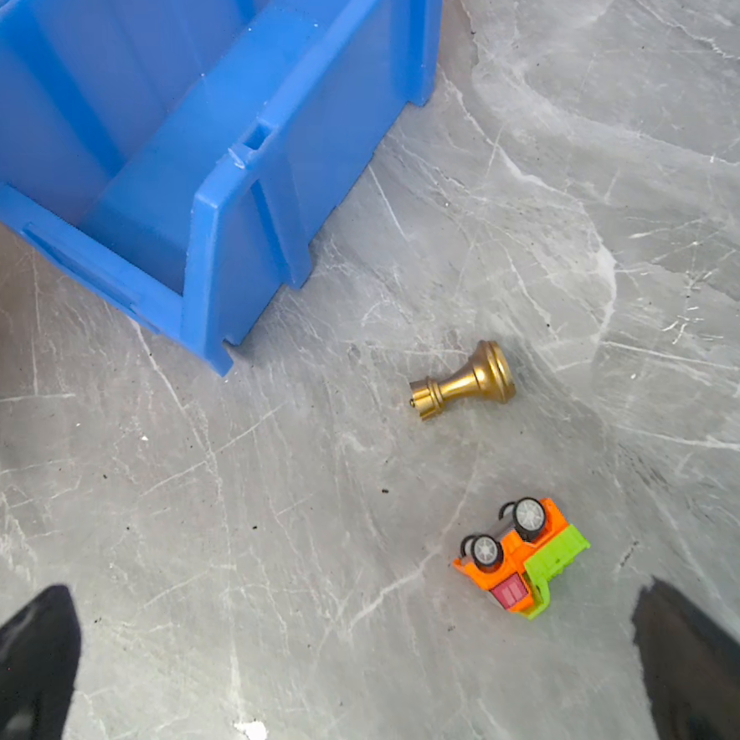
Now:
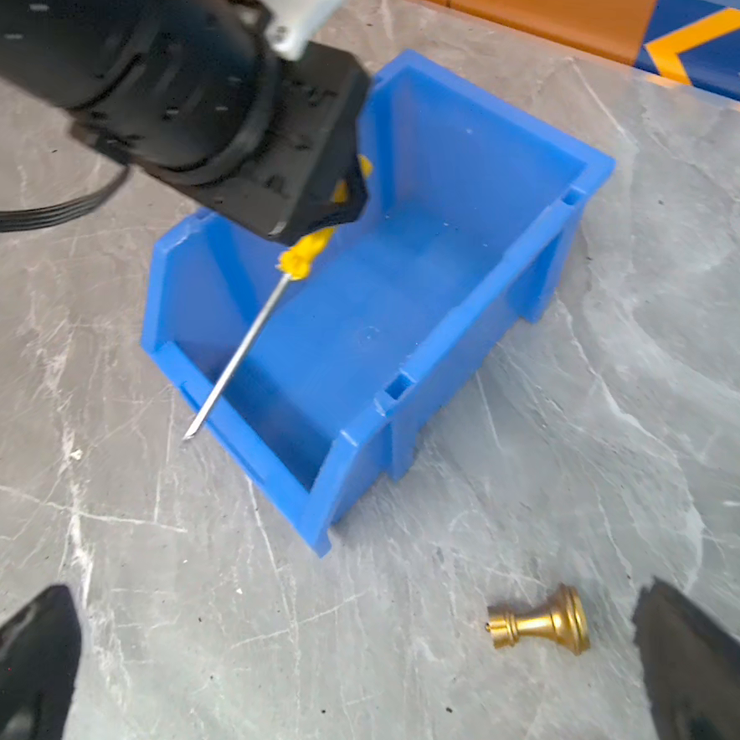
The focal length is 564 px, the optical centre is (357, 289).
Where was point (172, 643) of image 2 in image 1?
[78, 506]
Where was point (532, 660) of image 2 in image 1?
[462, 423]
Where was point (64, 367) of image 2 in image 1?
out of view
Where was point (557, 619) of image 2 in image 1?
[479, 374]
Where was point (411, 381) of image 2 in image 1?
[271, 127]
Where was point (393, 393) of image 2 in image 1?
[252, 144]
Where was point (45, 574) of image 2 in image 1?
out of view
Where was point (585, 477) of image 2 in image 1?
[494, 243]
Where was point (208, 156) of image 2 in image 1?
moved
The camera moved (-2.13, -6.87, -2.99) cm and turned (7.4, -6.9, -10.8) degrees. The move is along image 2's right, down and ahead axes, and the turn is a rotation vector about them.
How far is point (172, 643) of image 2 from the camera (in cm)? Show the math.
Match in image 1: (78, 506)
Lens distortion: small, but non-square pixels can throw off triangulation
Estimated depth ≈ 30.0 cm
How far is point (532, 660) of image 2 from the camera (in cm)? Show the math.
Match in image 1: (462, 423)
Lens distortion: small, but non-square pixels can throw off triangulation
Estimated depth ≈ 28.3 cm
